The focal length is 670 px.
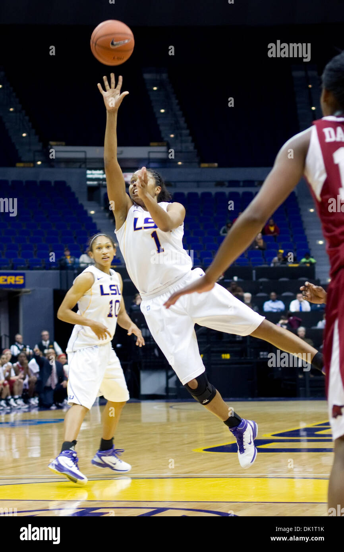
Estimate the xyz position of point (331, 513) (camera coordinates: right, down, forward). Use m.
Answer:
(0.51, 0.75, 2.12)

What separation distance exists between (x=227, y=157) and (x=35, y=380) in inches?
512

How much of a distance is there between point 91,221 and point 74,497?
16.5 m

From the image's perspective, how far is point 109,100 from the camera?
4066mm

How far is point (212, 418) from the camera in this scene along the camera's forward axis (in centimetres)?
1038

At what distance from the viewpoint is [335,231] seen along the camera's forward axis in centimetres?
219

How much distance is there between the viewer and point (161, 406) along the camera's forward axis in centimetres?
1320

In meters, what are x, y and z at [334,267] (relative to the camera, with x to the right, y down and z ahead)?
(0.54, -0.03, 2.20)

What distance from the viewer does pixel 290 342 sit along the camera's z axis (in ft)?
14.4

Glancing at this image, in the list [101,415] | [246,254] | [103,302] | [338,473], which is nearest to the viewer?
[338,473]

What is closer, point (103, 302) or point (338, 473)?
point (338, 473)

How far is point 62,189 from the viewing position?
70.0 ft

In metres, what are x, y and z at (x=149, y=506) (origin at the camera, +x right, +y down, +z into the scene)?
(-0.13, 1.35, 3.89)

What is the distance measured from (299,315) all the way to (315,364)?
1057 cm

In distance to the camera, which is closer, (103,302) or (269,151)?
(103,302)

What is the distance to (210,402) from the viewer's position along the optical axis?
455 cm

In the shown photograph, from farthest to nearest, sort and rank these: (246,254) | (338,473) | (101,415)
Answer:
(246,254) > (101,415) > (338,473)

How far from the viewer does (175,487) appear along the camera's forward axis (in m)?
4.58

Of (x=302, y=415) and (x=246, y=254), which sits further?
(x=246, y=254)

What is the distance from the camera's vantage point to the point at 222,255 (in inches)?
86.5

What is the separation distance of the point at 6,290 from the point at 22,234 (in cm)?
229

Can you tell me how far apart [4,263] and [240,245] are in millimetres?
15775

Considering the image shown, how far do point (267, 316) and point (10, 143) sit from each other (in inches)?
499
